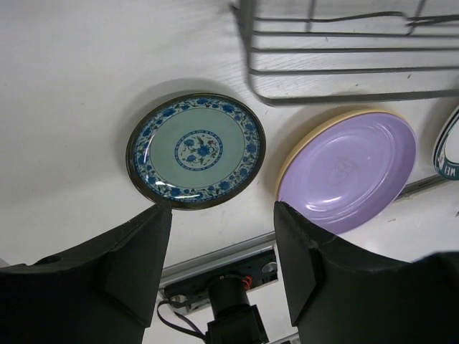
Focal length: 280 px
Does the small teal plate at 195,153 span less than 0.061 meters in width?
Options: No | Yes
No

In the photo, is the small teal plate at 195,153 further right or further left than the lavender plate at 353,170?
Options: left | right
left

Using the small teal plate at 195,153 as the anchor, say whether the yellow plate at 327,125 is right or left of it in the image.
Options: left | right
right

